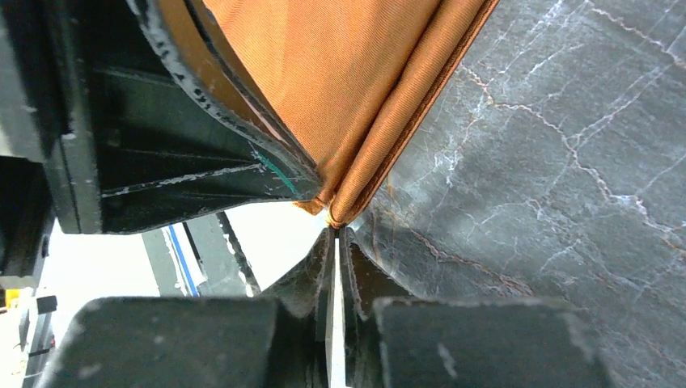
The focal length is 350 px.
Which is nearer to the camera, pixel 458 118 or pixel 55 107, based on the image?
pixel 55 107

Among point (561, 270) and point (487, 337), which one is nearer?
point (487, 337)

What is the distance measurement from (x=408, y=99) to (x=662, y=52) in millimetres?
70

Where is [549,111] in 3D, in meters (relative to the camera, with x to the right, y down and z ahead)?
(0.063, -0.025, 0.105)

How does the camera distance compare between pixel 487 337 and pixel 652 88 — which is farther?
pixel 652 88

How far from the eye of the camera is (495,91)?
11.5cm

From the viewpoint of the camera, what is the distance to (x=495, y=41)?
0.377 feet

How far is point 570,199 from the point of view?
0.333 ft

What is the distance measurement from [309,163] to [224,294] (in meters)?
0.136

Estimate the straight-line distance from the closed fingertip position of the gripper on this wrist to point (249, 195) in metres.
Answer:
0.040

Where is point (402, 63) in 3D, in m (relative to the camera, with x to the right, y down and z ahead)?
(0.023, -0.050, 0.131)

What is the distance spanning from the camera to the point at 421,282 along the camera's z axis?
134mm

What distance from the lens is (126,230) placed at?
112mm

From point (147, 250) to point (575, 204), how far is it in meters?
0.322

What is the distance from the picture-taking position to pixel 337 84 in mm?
154

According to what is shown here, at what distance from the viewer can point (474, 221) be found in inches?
4.75

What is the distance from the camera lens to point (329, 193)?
6.00 inches

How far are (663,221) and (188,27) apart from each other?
0.123 metres

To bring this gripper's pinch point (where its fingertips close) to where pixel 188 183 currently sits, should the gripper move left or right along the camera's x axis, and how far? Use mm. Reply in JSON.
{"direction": "left", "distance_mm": 51}

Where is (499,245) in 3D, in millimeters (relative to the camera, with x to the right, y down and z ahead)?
(52, 17, 115)

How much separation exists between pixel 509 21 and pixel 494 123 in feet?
0.107

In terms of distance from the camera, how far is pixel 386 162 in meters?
0.141

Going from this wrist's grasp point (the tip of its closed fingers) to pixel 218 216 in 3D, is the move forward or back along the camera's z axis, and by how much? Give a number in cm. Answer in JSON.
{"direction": "forward", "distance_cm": 8.6}

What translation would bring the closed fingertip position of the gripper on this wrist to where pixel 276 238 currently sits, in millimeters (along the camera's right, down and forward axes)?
(-34, 7, 44)

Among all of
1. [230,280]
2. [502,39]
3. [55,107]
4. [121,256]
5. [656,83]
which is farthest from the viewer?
[121,256]

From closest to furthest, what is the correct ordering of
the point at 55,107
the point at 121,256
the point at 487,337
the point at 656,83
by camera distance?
the point at 487,337 < the point at 55,107 < the point at 656,83 < the point at 121,256

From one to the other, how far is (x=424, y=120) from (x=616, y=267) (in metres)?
0.075
